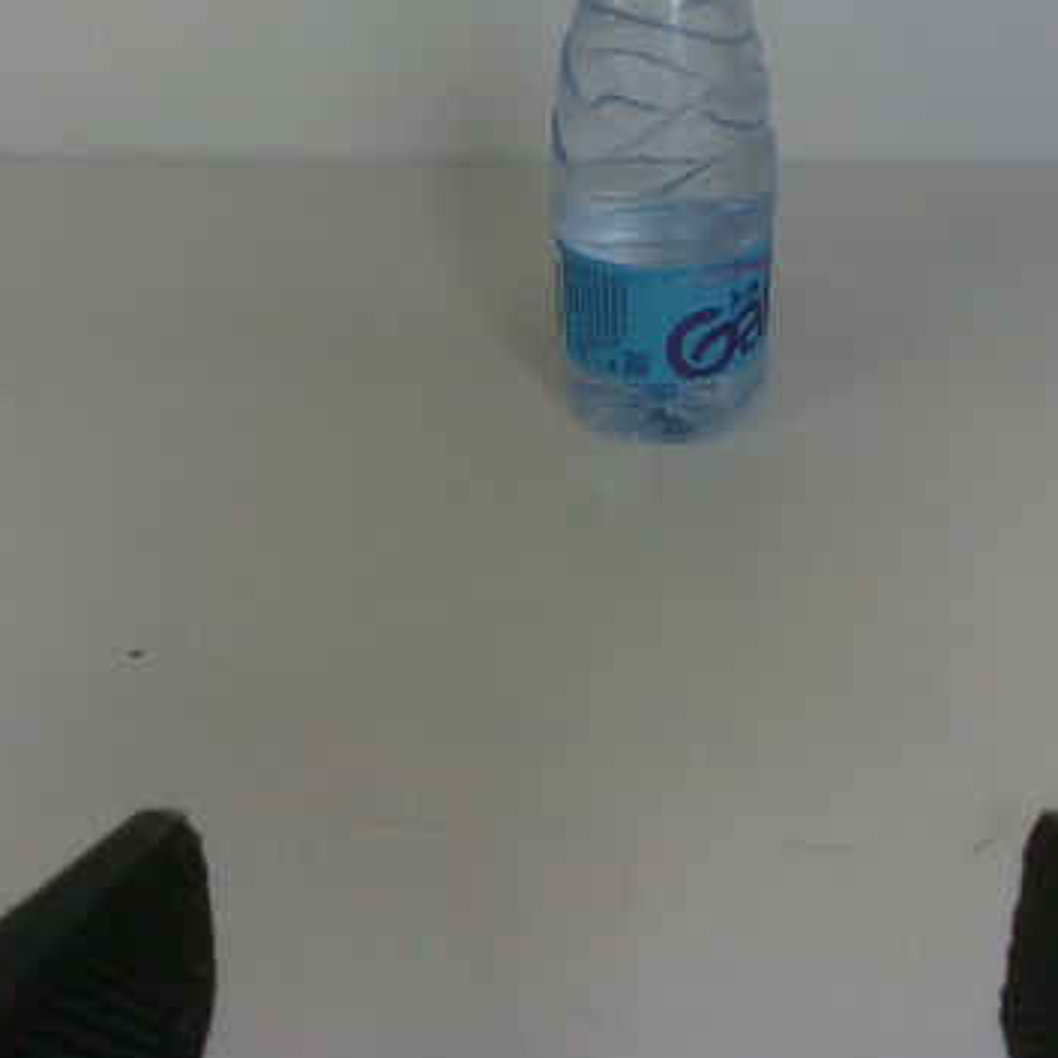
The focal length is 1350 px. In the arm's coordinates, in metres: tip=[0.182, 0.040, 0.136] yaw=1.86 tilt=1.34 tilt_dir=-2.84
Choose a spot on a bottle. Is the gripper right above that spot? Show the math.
Bottle: pixel (666, 139)
Where the gripper would land: below the picture
Gap right in the picture: about 0.025 m
Gap up in the picture: about 0.295 m
Picture right, in the arm's axes = (cos(yaw), sin(yaw)) = (cos(1.86), sin(1.86)) = (-0.285, 0.958)
Picture up, in the arm's axes = (-sin(yaw), cos(yaw)) = (-0.958, -0.285)
Move = gap right * picture right + gap up * picture up = 0.025 * (-0.285, 0.958) + 0.295 * (-0.958, -0.285) = (-0.290, -0.060) m
New position = tip + move = (0.182, 0.040) + (-0.290, -0.060) = (-0.108, -0.020) m
Distance to move = sqrt((-0.290)^2 + (-0.060)^2) = 0.296 m
Lined up (within 0.02 m)? 0.296 >= 0.02, so no
